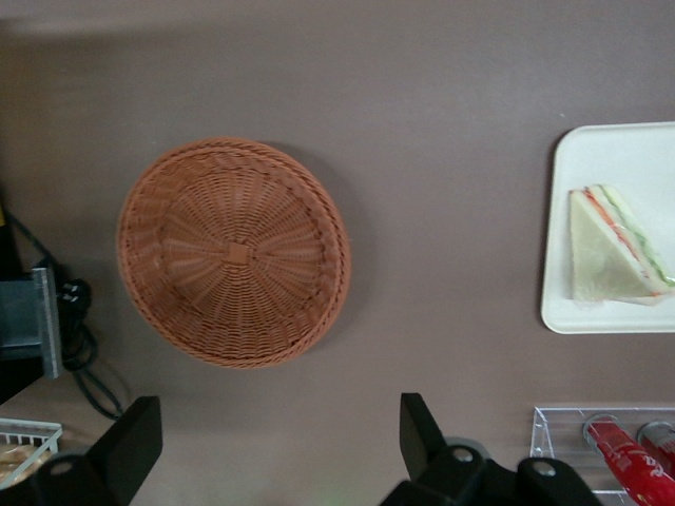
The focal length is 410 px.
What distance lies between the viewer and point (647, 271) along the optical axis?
0.440 metres

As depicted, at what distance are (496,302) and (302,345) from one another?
0.876 feet

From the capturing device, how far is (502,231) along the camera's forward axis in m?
0.528

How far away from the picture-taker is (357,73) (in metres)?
0.489

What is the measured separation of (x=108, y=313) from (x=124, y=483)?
556 millimetres

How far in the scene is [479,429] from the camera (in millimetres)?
608

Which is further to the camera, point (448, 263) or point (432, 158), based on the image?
point (448, 263)

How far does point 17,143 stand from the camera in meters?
0.540

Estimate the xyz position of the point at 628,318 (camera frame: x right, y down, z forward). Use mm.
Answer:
(386, 81, 545)

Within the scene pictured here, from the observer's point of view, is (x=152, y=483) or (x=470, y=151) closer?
(x=470, y=151)

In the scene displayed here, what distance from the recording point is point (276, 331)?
0.557 metres

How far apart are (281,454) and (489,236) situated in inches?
18.06

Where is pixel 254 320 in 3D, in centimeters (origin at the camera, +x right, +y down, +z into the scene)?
(-11.9, 8.7, 56.7)

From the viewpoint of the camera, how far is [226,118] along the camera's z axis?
0.512 metres

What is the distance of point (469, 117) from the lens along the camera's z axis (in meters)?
0.494

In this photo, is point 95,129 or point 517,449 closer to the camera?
point 95,129

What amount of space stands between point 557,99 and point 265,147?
1.144 ft
